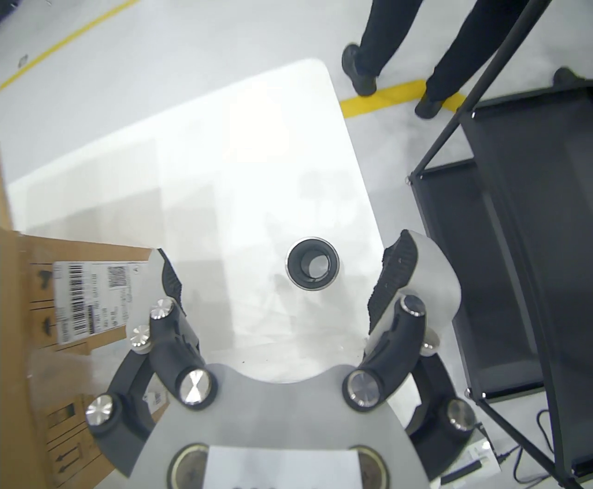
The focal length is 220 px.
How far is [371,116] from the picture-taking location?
0.943 metres

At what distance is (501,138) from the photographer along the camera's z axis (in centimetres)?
44.3

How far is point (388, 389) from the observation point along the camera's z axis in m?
0.061

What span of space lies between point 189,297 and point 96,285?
0.345ft

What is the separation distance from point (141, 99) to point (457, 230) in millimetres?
1681

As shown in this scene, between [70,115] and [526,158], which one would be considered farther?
[70,115]

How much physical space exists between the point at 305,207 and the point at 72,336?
0.277m

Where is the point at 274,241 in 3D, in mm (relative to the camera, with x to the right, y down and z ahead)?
(-22, 10, 290)

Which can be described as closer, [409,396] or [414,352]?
[414,352]

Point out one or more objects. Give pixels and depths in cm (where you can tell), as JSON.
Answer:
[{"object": "printed label", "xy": [88, 296], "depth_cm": 22.1}, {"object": "small black cylinder", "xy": [312, 264]}]

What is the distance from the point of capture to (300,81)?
1.020 feet

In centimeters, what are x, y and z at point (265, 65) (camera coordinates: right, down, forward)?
(-12.4, -83.3, 106.3)

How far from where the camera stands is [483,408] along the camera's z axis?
2.062 ft

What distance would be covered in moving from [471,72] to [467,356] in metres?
0.942

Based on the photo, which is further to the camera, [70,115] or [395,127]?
[70,115]

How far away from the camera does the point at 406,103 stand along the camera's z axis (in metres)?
0.920

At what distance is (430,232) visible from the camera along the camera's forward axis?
794 mm

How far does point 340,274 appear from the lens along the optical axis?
0.882ft
